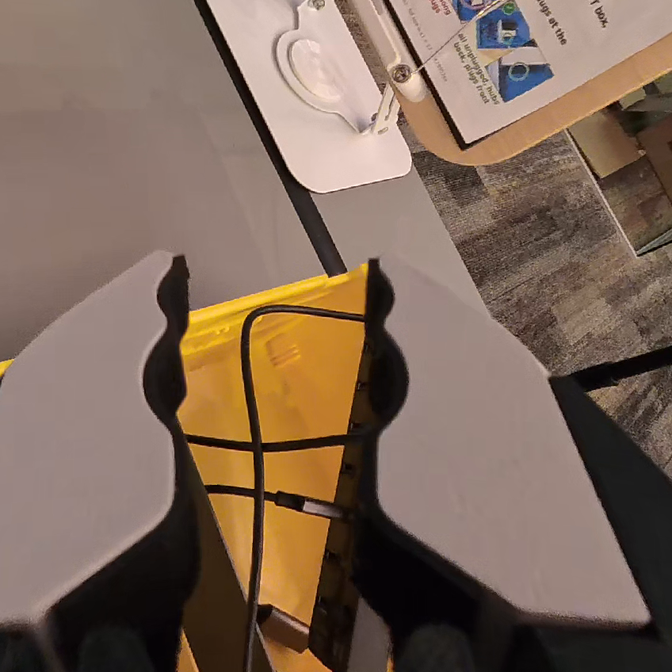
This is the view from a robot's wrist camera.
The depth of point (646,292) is 267.3cm.
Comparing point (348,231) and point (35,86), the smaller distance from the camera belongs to point (35,86).
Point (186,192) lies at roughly 43.7cm from the camera.
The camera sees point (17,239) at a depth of 34.9cm.
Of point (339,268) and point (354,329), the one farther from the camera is point (339,268).
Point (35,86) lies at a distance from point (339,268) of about 25.5cm.
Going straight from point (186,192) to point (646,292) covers 260.4cm.
